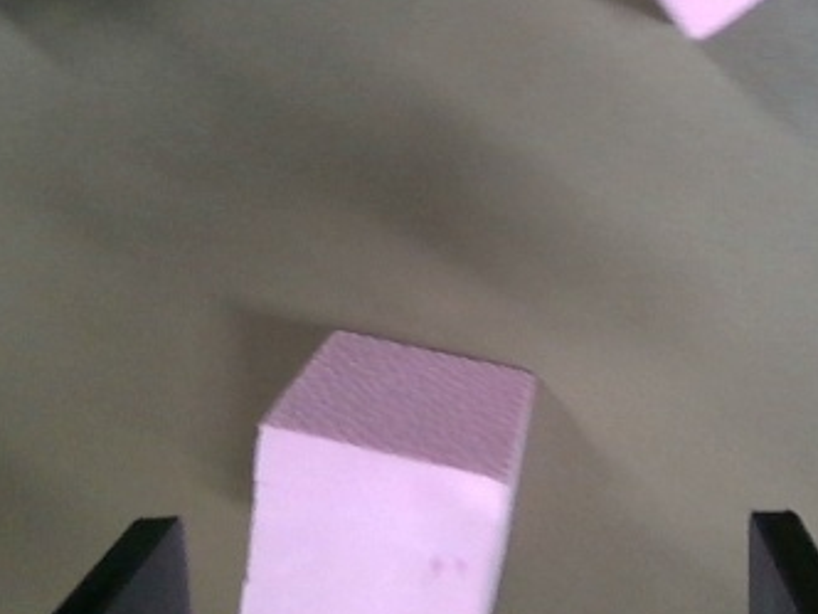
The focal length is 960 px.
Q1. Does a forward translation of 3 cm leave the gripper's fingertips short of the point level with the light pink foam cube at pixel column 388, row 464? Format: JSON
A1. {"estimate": true}

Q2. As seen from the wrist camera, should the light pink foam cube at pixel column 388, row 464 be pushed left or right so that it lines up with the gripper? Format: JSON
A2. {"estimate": "right"}

